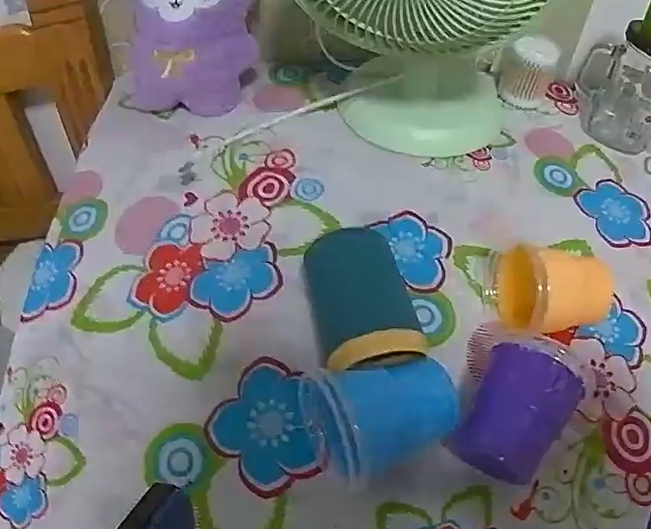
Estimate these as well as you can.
> In terms of depth, which comes first from the camera: point x=1, y=22 or point x=519, y=23?
point x=519, y=23
> Depth check: which is nearer the camera, point x=638, y=392 or point x=28, y=275?
point x=638, y=392
> Compute the depth of point x=553, y=516 in camera coordinates. (in m)
0.307 meters
> How far into the scene is point x=516, y=372, counting from the camera? (in m)
0.310 meters
